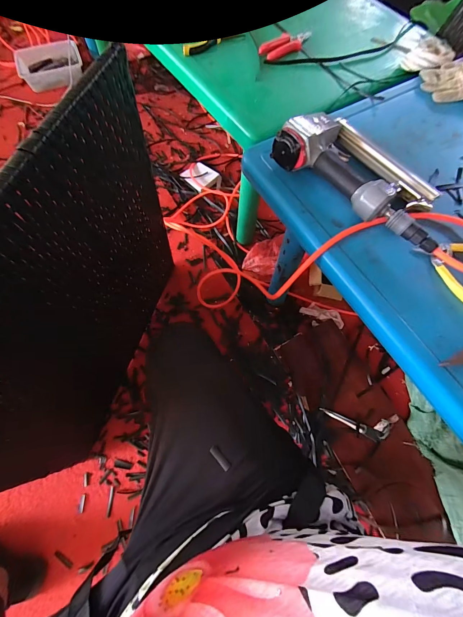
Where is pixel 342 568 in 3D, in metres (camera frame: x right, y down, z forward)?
(0.072, 0.171, 0.185)

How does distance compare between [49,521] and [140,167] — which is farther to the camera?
[49,521]

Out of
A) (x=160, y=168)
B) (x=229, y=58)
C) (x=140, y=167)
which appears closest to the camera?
(x=140, y=167)

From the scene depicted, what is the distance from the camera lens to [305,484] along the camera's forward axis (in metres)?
0.35

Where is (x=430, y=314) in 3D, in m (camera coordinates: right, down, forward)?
(0.278, 0.008, 0.394)

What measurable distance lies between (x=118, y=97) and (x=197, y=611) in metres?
0.58

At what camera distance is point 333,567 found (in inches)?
7.39

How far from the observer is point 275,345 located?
2.875 ft

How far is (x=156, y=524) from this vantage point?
13.56 inches

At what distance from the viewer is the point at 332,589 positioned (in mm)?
172

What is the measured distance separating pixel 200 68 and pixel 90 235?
0.46 metres

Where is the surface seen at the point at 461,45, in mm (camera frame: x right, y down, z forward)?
(763, -873, 937)

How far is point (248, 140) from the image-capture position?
53.5 centimetres

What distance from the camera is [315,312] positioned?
0.92m

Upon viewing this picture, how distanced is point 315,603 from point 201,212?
1054 mm

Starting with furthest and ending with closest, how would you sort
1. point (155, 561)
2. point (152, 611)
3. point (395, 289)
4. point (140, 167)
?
point (140, 167) > point (395, 289) > point (155, 561) > point (152, 611)

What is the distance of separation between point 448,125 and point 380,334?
1.528 ft

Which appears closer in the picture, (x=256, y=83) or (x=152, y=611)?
(x=152, y=611)

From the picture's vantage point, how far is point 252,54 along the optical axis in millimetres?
616

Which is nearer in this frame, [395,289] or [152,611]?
[152,611]

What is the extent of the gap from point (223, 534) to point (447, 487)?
0.72m

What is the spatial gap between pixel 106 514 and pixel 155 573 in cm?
52.9

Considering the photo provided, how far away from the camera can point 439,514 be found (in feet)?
2.35
